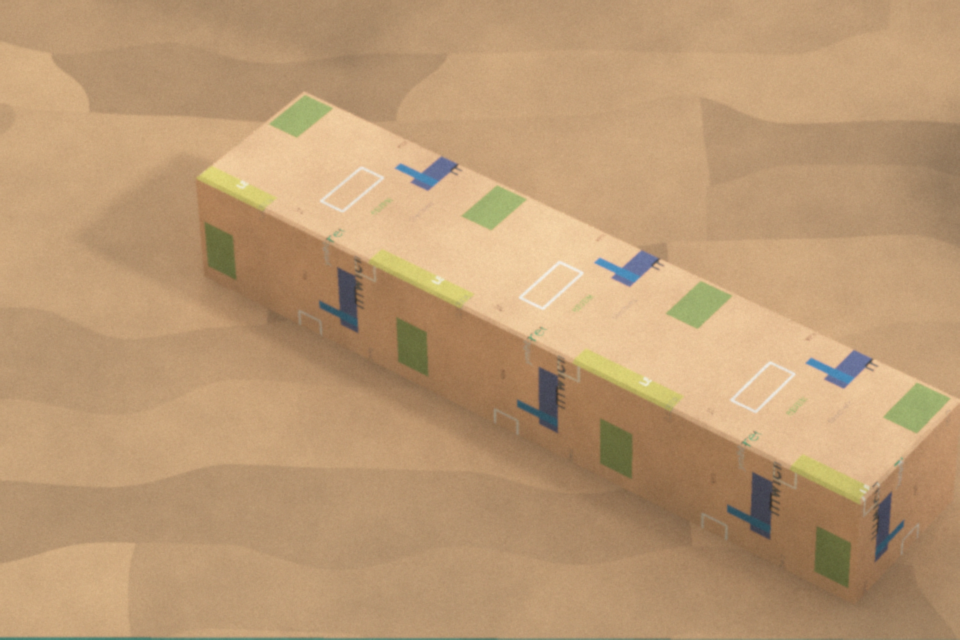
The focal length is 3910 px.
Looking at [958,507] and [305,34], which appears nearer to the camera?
[958,507]

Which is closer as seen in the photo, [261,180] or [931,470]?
[931,470]

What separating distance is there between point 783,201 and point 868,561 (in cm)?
14.6

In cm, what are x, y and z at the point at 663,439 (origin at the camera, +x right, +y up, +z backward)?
(4.4, -2.9, -93.7)

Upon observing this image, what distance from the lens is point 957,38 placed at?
3.577ft

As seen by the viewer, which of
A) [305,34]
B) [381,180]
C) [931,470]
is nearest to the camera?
[931,470]

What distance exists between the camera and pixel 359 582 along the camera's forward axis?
0.937 meters

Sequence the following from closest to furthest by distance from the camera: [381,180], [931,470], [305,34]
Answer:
1. [931,470]
2. [381,180]
3. [305,34]

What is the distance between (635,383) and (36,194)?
0.649 ft

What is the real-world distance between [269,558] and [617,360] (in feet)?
0.317

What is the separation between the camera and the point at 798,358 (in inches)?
37.06

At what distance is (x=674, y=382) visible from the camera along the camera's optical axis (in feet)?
3.070

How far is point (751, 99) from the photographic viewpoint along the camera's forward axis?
1.072m

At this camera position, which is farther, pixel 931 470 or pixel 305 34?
pixel 305 34

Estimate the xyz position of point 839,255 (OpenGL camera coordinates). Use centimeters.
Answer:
(9.4, 1.7, -102.2)

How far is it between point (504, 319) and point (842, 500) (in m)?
0.100

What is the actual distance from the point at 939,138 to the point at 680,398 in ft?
0.532

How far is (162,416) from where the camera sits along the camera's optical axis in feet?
3.220

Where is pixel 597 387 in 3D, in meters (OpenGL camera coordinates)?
(0.028, -0.016, -0.942)

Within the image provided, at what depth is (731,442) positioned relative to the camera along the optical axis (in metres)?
0.922

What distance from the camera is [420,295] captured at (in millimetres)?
966

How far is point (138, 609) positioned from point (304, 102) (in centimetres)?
15.7

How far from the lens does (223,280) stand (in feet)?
3.332
